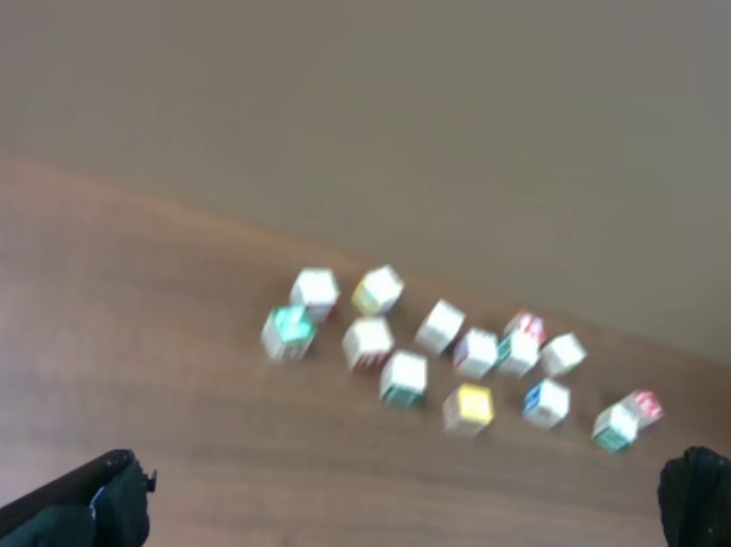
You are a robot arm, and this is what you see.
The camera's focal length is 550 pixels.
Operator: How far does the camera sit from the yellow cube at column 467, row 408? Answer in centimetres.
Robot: Seen from the camera, the yellow cube at column 467, row 408 lies at a depth of 47.3 cm.
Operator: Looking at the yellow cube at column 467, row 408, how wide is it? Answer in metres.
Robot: To fit around the yellow cube at column 467, row 408, the fingers should spread 0.043 m.
